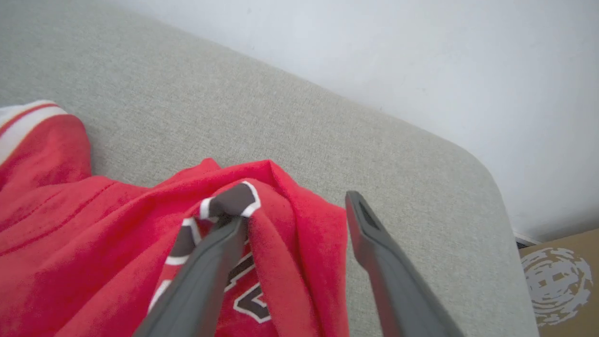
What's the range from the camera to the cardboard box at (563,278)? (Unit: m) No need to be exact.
0.51 metres.

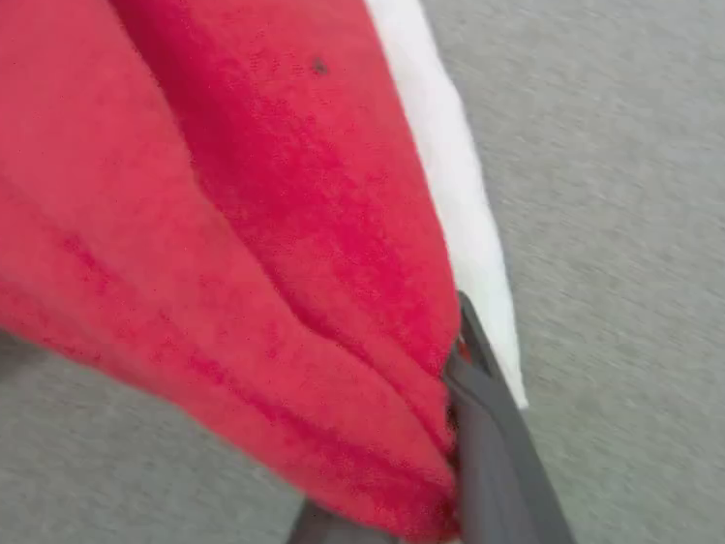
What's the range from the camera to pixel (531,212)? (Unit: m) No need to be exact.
0.15 metres.

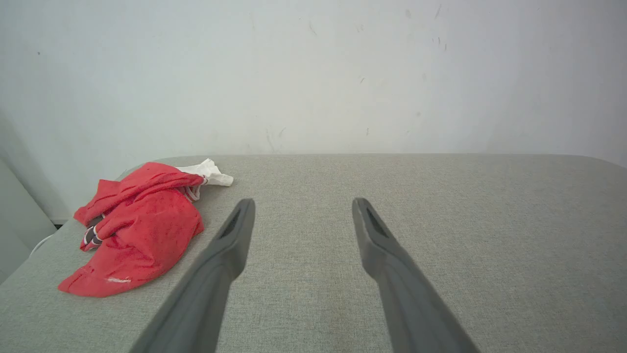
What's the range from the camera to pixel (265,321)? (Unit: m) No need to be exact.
0.22 metres.

